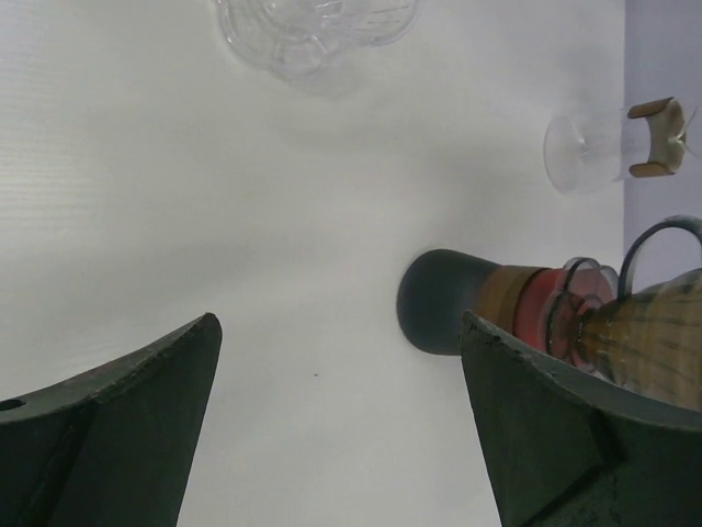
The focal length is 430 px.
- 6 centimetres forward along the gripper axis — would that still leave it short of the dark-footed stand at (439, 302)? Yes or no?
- Yes
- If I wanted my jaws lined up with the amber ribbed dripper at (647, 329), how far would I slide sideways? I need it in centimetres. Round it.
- Right 15 centimetres
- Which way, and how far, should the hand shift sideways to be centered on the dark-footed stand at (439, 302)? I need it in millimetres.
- Right 71 millimetres
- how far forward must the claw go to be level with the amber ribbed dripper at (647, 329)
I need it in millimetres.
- 29 millimetres
